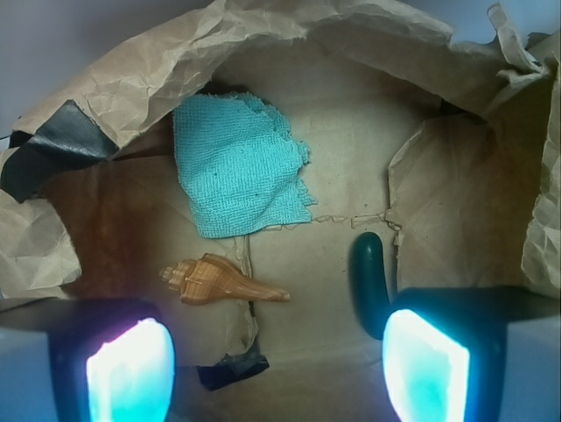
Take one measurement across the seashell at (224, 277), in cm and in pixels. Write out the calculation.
Real span ≈ 2.6 cm
Edge pixels: (224, 258), (226, 299)
Span in pixels = √((226 - 224)² + (299 - 258)²) = 41 px
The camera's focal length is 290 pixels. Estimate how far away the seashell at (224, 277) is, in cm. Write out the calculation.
Depth = focal length × real span / span in pixels = 290 × 2.6 / 41 = 18.4 cm
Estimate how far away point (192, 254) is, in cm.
20.5
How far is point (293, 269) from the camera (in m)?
0.206
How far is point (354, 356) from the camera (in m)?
0.204
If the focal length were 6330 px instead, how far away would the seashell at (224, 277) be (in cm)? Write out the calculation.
Depth = focal length × real span / span in pixels = 6330 × 2.6 / 41 = 401.4 cm
